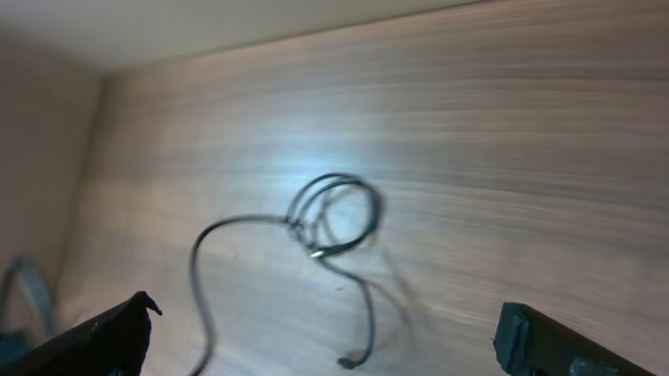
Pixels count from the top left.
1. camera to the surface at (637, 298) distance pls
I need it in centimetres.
33.9 centimetres.
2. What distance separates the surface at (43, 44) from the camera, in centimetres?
84.1 centimetres.
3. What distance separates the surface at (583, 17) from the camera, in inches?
15.7 inches.
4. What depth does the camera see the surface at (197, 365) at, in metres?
0.608 metres.
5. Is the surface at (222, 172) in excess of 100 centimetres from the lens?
No.
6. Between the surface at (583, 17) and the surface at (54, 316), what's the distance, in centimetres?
118.3 centimetres.
